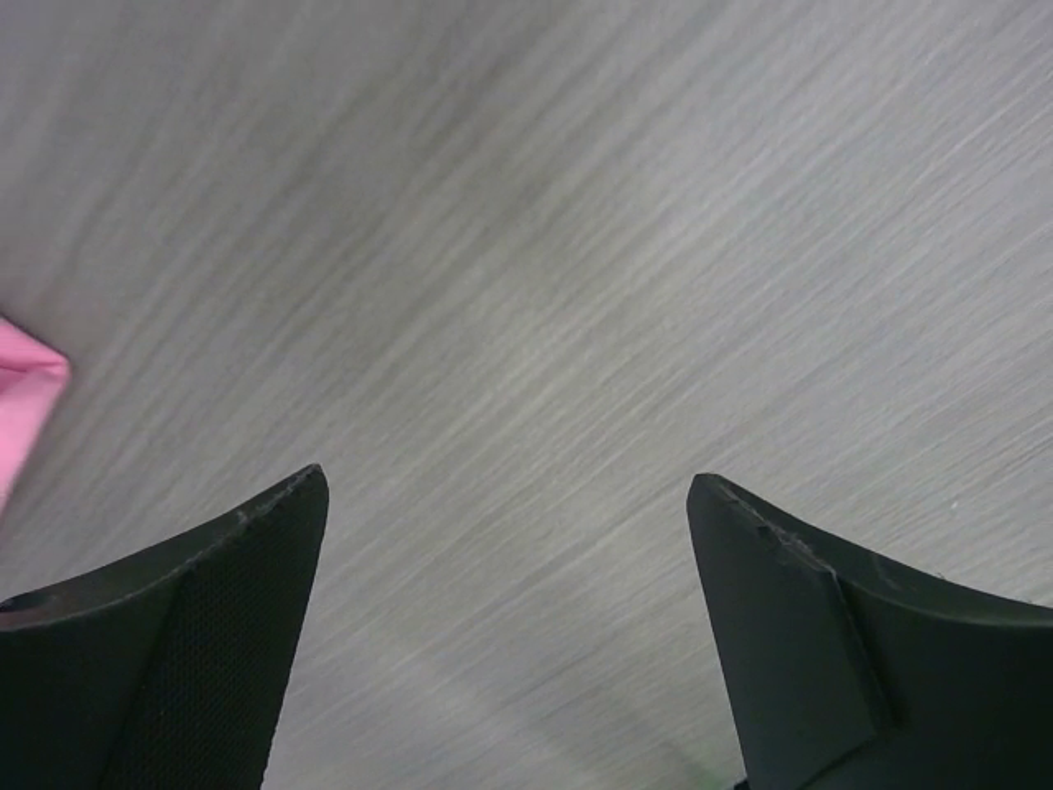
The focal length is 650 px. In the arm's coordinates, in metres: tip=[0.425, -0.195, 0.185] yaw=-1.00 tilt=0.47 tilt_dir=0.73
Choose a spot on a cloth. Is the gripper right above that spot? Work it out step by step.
Cloth: at (35, 371)
Spot straight below the gripper: (543, 297)
Gap right in the picture ≈ -0.248 m
Gap up in the picture ≈ -0.039 m
Picture right, in the arm's axes = (cos(yaw), sin(yaw)) = (cos(-1.00), sin(-1.00)) = (0.540, -0.841)
Picture up, in the arm's axes = (-sin(yaw), cos(yaw)) = (0.841, 0.540)
Move = gap right × picture right + gap up × picture up = -0.248 × (0.540, -0.841) + (-0.039) × (0.841, 0.540) = (-0.167, 0.188) m
Goal = tip + move = (0.425, -0.195) + (-0.167, 0.188) = (0.258, -0.007) m
Length of the move = √((-0.167)² + 0.188²) = 0.251 m
Lined up (within 0.02 m)? 0.251 ≥ 0.02, so no
